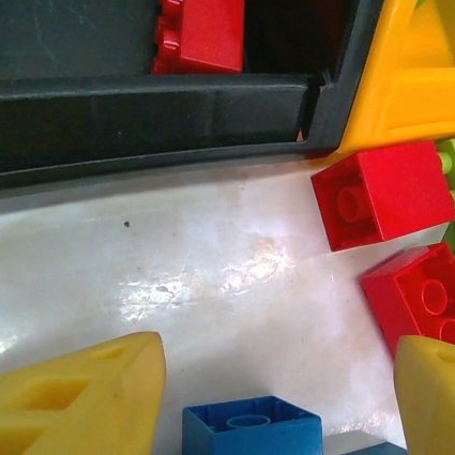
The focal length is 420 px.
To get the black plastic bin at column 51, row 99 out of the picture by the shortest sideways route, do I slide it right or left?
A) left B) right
A)
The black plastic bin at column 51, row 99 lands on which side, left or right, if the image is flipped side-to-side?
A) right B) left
A)
